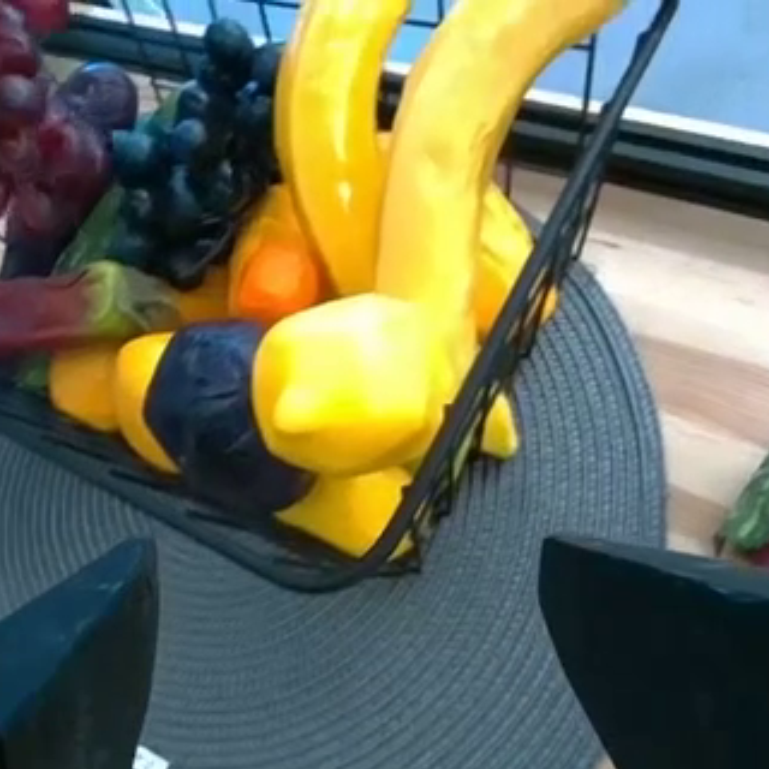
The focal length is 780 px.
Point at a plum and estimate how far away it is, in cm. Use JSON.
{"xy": [99, 92], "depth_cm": 35.0}
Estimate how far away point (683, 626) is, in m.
0.075
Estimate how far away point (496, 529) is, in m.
0.309
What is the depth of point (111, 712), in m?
0.083
